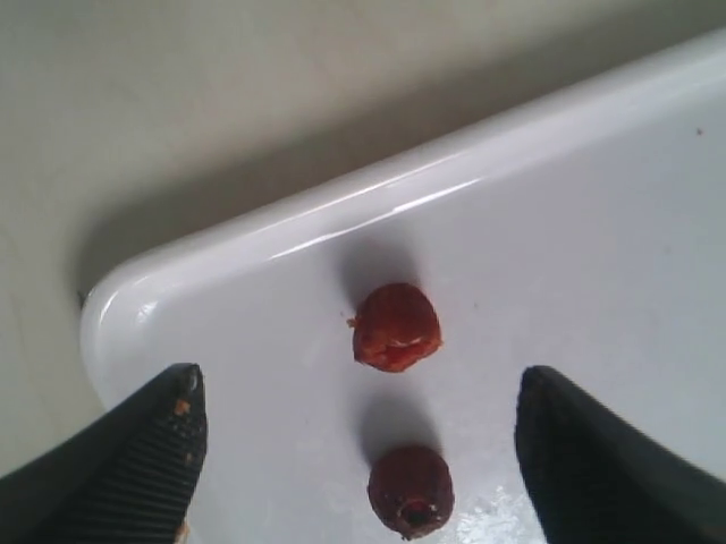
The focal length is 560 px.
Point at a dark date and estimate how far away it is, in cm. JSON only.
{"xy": [411, 491], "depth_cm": 17.9}
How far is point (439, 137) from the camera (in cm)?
16.5
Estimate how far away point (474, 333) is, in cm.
18.3
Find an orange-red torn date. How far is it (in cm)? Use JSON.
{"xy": [395, 325], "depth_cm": 16.2}
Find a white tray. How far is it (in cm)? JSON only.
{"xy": [590, 183], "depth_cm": 17.1}
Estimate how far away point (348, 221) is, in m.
0.17
